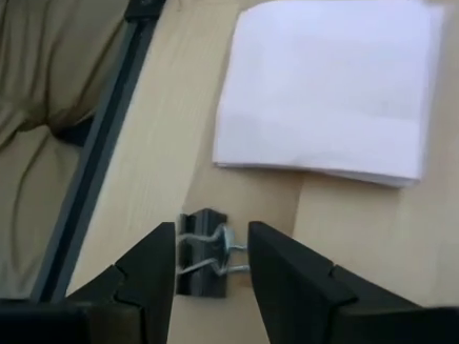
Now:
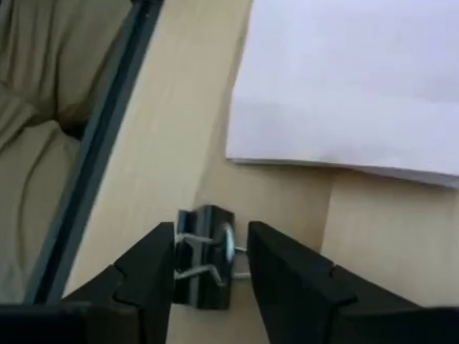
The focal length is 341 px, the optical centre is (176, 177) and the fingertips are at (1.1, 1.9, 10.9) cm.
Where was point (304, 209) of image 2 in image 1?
[278, 208]
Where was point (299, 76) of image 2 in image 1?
[275, 93]
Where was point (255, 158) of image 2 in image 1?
[238, 162]
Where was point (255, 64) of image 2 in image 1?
[238, 82]
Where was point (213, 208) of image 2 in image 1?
[209, 211]
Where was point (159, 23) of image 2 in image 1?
[153, 43]
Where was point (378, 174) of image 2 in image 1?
[337, 175]
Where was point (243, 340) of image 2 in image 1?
[238, 324]
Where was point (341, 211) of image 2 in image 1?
[308, 209]
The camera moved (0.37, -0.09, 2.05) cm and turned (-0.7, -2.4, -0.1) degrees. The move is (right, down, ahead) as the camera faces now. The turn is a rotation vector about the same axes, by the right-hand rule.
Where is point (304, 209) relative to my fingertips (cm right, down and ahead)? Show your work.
Match in image 1: (278, 208)
Lens distortion: small
With the camera's turn undone = (278, 208) rotated by (0.7, 2.4, 0.1) degrees = (294, 204)
Parallax in x = 294 - 304 = -10 px
Pixels from centre = 294 - 176 = 118 px
Depth = (focal length * move right - pixels from centre * move ahead) / parallax = (341 * 0.37 - 118 * 2.05) / (-10) = (126.17 - 241.9) / (-10) = -115.73 / (-10) = 11.6 cm
Right of the camera = (x - centre x) * depth / focal length = (304 - 176) * 11.6 / 341 = 4.4 cm
Down from the camera = (y - centre y) * depth / focal length = (209 - 177) * 11.6 / 341 = 1.1 cm
Offset = (right, down, depth) - fingertips = (4.4, 1.1, 11.6) - (1.1, 1.9, 10.9) = (3.3, -0.8, 0.7) cm
If I closed now, would that point be between the fingertips? maybe
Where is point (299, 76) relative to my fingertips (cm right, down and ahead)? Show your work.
Match in image 1: (275, 93)
Lens distortion: small
With the camera's turn undone = (275, 93) rotated by (0.7, 2.4, 0.1) degrees = (291, 88)
Parallax in y = 88 - 76 = 12 px
Pixels from centre = 88 - 177 = -89 px
Depth = (focal length * move down - pixels from centre * move ahead) / parallax = (341 * (-0.09) - (-89) * 2.05) / 12 = (-30.69 - (-182.45)) / 12 = 151.76 / 12 = 12.6 cm
Right of the camera = (x - centre x) * depth / focal length = (299 - 176) * 12.6 / 341 = 4.5 cm
Down from the camera = (y - centre y) * depth / focal length = (76 - 177) * 12.6 / 341 = -3.7 cm
Offset = (right, down, depth) - fingertips = (4.5, -3.7, 12.6) - (1.1, 1.9, 10.9) = (3.4, -5.6, 1.7) cm
If I closed now, would that point be between the fingertips? no
